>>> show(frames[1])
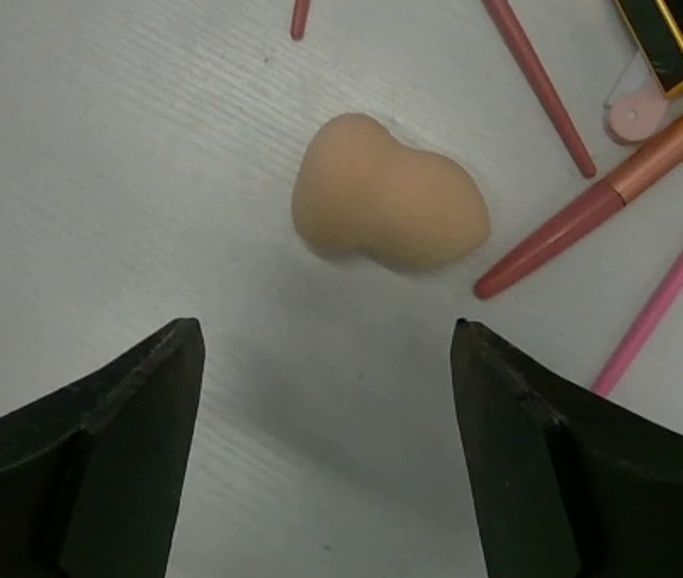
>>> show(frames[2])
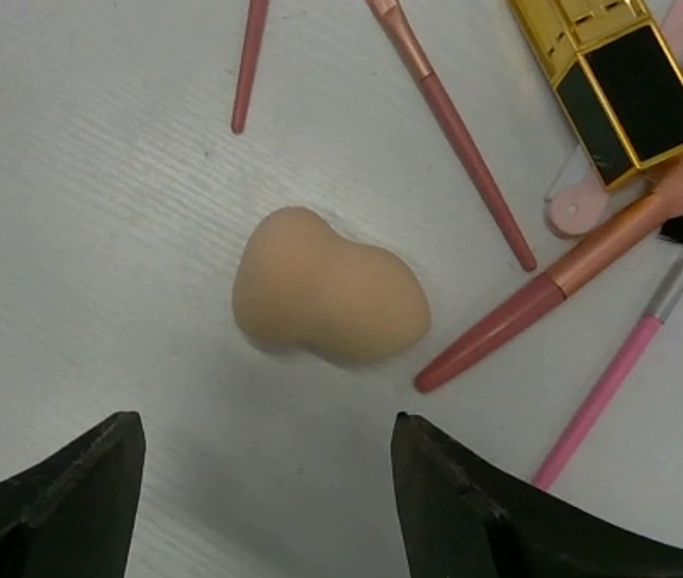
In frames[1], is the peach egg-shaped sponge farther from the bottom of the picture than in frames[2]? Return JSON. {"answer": "yes"}
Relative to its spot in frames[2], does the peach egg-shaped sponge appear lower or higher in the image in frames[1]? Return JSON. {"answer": "higher"}
